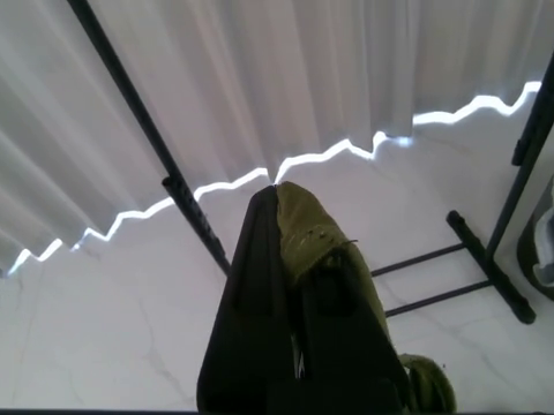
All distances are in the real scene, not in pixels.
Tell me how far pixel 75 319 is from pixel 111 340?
0.208 meters

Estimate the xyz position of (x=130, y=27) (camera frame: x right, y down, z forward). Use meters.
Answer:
(-0.425, -0.529, 1.055)

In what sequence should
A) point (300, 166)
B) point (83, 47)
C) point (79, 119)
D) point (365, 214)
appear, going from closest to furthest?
point (83, 47)
point (79, 119)
point (365, 214)
point (300, 166)

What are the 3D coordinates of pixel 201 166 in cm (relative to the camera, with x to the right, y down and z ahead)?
(-31.5, -17.2, 155.0)

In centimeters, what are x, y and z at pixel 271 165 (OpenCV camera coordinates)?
(-2.0, -17.6, 156.6)

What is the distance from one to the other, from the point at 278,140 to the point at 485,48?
822 millimetres

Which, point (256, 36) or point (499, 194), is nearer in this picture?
point (256, 36)

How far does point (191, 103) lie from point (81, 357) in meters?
1.004

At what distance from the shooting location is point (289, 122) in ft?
4.853

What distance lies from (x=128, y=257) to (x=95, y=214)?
0.260 meters

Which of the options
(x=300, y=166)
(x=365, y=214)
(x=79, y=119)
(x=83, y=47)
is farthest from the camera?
(x=300, y=166)

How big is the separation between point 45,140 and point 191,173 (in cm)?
55.8

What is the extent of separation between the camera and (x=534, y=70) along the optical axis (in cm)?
150.8

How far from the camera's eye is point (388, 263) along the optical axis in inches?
50.44

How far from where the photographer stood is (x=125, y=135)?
1.307m

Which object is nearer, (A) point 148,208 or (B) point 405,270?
(B) point 405,270

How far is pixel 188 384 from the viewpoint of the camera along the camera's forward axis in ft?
3.781

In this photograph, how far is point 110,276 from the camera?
4.865 ft

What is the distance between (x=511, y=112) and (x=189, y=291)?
4.800 feet

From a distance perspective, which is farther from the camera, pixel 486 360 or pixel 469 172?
pixel 469 172

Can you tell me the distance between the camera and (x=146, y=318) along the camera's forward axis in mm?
1336

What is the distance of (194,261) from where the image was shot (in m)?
1.448

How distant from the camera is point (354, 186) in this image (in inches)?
59.51
